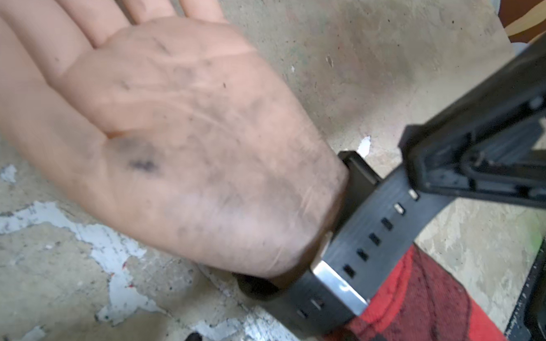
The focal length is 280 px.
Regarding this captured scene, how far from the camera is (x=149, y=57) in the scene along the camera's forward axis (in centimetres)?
9.5

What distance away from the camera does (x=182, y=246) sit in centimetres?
8.0

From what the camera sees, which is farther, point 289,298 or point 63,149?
point 289,298

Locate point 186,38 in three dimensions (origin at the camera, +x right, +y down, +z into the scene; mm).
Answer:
(-31, -44, 104)

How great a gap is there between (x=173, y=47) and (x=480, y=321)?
0.148m

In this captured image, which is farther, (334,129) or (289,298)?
(334,129)

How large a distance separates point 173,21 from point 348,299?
0.113 metres

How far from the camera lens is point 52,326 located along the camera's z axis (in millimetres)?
94

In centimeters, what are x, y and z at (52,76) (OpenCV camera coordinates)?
(-6.8, -2.7, 8.7)

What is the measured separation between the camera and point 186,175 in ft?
0.257

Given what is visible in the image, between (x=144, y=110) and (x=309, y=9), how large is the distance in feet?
0.571

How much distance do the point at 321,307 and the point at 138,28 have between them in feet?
0.366

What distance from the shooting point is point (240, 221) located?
0.083m

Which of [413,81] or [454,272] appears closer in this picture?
[454,272]

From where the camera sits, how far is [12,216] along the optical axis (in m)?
0.098

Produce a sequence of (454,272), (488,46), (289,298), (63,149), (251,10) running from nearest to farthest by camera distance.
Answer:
(63,149), (289,298), (251,10), (454,272), (488,46)

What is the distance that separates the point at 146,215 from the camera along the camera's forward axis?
7.4 centimetres

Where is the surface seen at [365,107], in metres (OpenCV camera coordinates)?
(0.071, -0.045, 0.217)

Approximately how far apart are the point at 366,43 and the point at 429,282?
0.201m

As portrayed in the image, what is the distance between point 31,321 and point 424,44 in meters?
0.358

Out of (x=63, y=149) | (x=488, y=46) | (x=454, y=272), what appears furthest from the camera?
(x=488, y=46)

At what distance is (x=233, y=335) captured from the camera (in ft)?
0.399

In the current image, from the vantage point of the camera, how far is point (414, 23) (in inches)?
11.78
